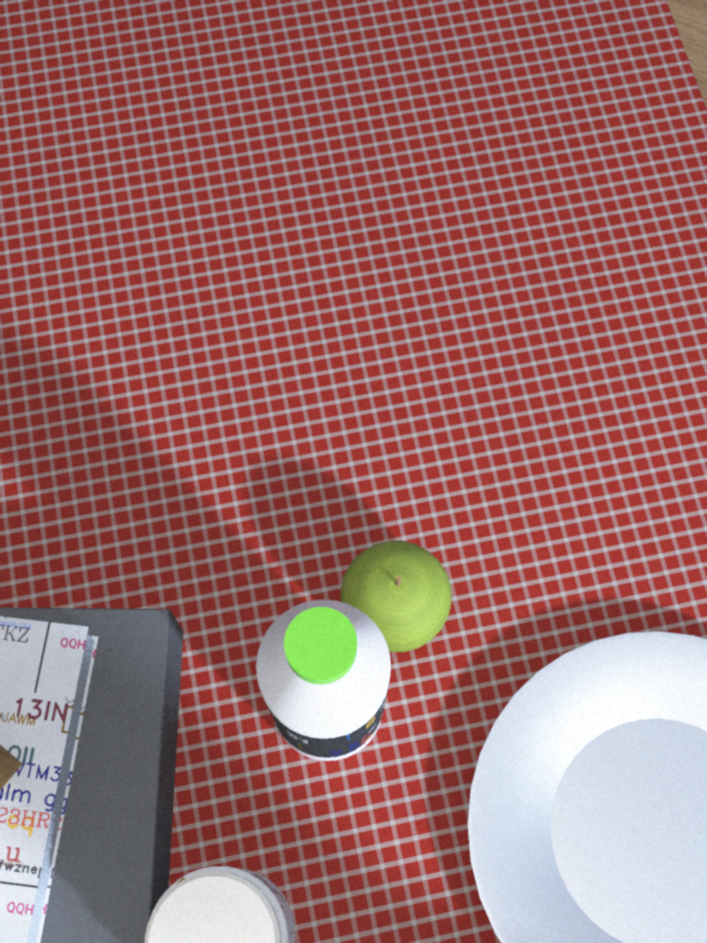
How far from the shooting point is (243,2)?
2.617ft

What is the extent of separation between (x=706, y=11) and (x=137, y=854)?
3.371ft

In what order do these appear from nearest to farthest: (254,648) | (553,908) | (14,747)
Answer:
(14,747) < (553,908) < (254,648)

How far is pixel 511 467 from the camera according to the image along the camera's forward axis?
2.256ft

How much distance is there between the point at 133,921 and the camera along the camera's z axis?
55.4cm

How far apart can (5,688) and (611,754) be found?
31.5 cm

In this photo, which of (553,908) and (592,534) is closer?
(553,908)

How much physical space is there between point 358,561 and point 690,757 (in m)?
0.206

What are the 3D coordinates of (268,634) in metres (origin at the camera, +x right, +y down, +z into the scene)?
(-0.038, 0.073, 0.531)

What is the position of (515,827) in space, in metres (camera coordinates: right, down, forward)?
(0.084, 0.184, 0.610)

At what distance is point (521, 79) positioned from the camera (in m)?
0.777

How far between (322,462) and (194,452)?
0.247ft

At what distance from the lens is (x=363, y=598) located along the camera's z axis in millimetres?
611

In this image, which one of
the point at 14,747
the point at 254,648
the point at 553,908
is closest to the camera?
the point at 14,747

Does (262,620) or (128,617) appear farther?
(262,620)

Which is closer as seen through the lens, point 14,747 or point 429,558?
point 14,747

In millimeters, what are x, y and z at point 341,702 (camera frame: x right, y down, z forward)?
(-5, 99, 506)

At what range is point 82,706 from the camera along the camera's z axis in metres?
0.586

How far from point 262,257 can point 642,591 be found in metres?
0.305

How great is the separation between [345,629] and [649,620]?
243 millimetres

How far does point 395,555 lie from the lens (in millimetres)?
617

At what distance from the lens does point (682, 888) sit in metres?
0.608

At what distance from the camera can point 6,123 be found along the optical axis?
2.510 feet
